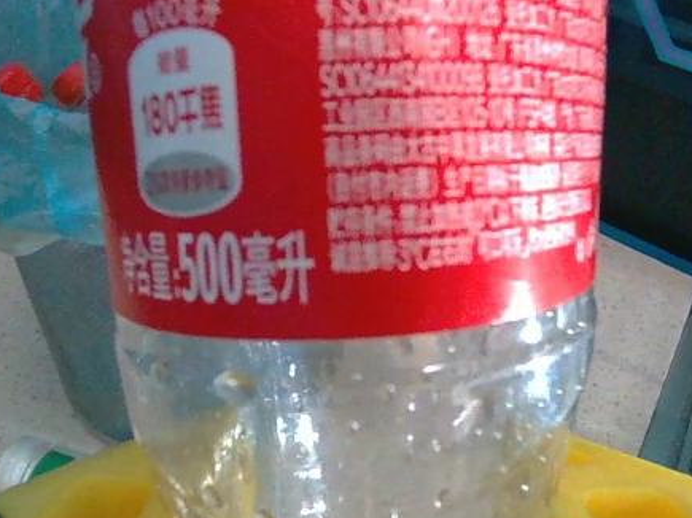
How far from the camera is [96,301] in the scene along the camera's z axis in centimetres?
33.7

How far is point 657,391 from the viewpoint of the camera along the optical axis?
550mm

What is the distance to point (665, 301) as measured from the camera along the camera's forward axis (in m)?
0.644

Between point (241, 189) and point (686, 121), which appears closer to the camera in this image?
point (241, 189)

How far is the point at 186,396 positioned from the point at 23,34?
1.306ft

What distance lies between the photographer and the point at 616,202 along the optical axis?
738mm

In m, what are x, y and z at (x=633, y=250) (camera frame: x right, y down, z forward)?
(0.333, -0.010, 0.705)

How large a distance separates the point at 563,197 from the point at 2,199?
26.8 centimetres

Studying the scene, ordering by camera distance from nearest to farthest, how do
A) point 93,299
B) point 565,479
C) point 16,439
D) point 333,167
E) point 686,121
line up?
point 333,167
point 565,479
point 93,299
point 16,439
point 686,121

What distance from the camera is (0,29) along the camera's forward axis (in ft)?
1.179

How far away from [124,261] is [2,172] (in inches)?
9.22

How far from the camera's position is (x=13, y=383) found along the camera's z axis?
479mm

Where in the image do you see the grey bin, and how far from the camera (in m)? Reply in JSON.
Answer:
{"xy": [5, 151], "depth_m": 0.252}

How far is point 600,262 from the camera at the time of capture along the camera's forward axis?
2.225 ft

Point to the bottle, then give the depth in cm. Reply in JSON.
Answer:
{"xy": [349, 86], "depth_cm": 5.0}

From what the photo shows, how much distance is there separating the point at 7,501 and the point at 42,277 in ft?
1.010

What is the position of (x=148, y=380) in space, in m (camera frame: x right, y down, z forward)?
(-0.019, 0.012, 0.061)

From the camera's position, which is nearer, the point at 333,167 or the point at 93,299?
the point at 333,167

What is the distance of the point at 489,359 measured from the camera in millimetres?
57
